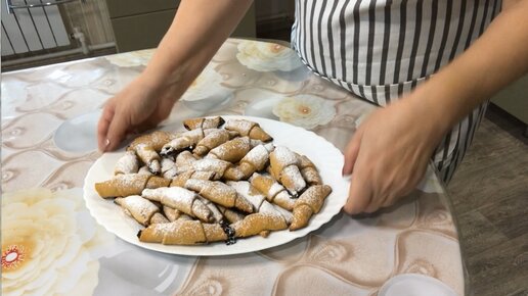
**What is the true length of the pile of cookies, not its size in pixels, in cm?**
29

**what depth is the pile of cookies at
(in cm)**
84

